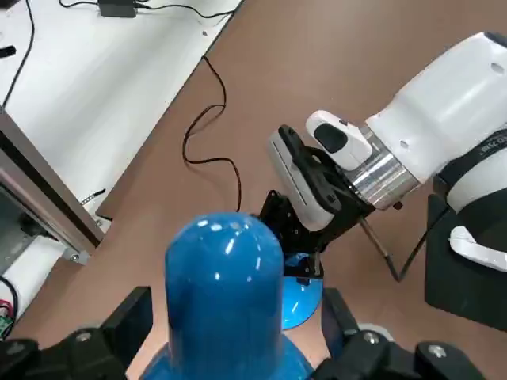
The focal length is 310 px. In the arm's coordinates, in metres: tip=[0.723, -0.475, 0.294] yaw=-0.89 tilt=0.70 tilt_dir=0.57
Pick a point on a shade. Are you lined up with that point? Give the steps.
Shade: at (223, 289)
Spot straight below the gripper: (238, 293)
Offset right in the picture ≈ -0.007 m
Offset up in the picture ≈ -0.009 m
Picture right, in the arm's axes = (cos(yaw), sin(yaw)) = (cos(-0.89), sin(-0.89)) = (0.629, -0.777)
Picture up, in the arm's axes = (-sin(yaw), cos(yaw)) = (0.777, 0.629)
Move = offset right × picture right + offset up × picture up = -0.007 × (0.629, -0.777) + (-0.009) × (0.777, 0.629) = (-0.011, 0.000) m
New position = tip + move = (0.723, -0.475) + (-0.011, 0.000) = (0.712, -0.475) m
Distance to move = √((-0.011)² + 0.000²) = 0.011 m
Lined up (within 0.02 m)? 0.011 < 0.02, so yes
